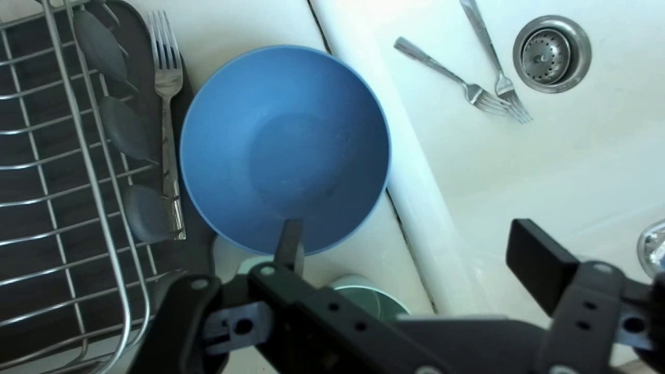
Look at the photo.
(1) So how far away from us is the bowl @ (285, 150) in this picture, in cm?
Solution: 36.9cm
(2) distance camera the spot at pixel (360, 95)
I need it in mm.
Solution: 317mm
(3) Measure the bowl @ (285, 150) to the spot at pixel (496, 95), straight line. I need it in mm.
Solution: 346mm
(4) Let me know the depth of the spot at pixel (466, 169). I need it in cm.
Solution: 53.6cm
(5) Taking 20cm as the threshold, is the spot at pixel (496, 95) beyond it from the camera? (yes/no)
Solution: yes
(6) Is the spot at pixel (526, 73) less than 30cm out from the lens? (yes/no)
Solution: no
